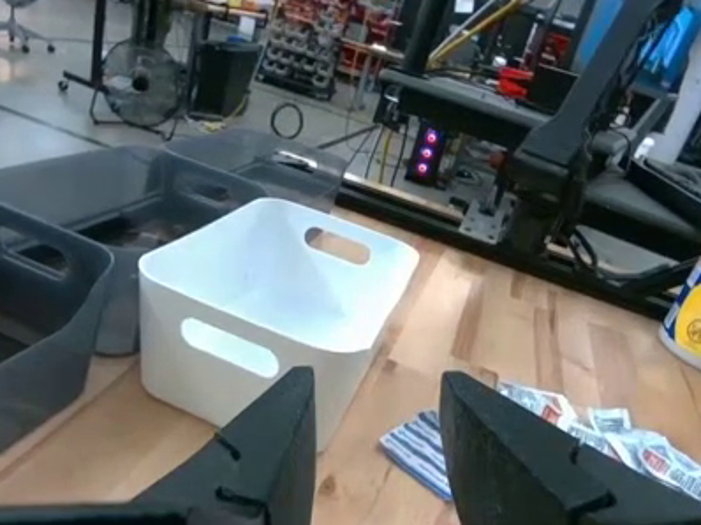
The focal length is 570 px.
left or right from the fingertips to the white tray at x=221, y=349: left
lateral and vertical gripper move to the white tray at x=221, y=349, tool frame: left 80 millimeters; down 97 millimeters
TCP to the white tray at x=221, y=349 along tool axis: 223 millimeters
